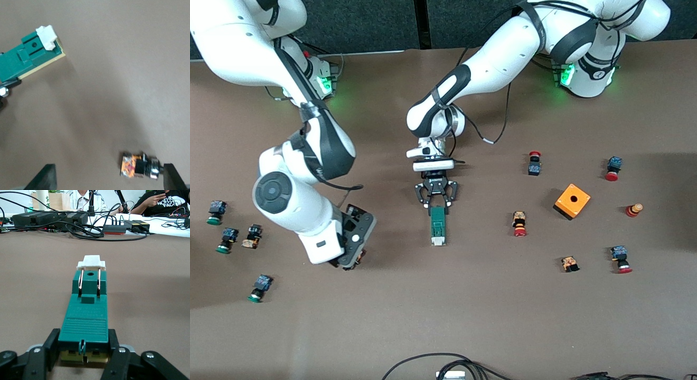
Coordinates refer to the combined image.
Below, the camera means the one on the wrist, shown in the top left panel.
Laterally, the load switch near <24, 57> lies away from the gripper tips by 0.155 meters to the left.
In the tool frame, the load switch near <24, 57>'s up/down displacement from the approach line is 0.120 meters up.
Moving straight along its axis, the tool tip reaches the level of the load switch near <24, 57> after 0.170 meters.
